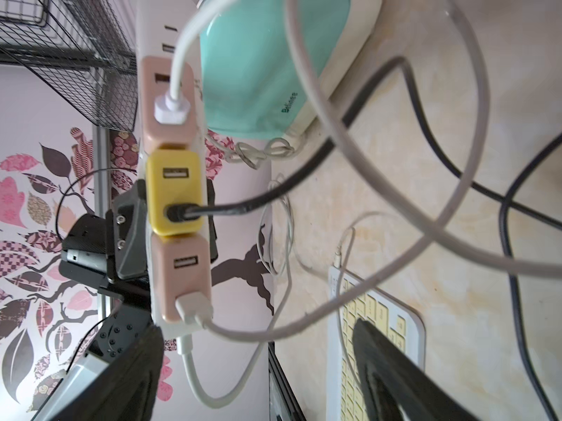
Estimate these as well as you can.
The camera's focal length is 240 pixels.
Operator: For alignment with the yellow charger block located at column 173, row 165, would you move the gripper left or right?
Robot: Left, that's it.
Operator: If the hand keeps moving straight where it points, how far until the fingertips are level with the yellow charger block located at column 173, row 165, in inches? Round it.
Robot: About 2 inches, forward only.
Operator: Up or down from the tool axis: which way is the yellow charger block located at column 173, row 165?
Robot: It's up in the gripper's frame.
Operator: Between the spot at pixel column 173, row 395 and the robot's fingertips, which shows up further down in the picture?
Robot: The spot at pixel column 173, row 395 is further down in the picture.
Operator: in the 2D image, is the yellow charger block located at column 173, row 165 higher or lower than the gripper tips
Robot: In the 2D image, the yellow charger block located at column 173, row 165 appears higher than the gripper tips.
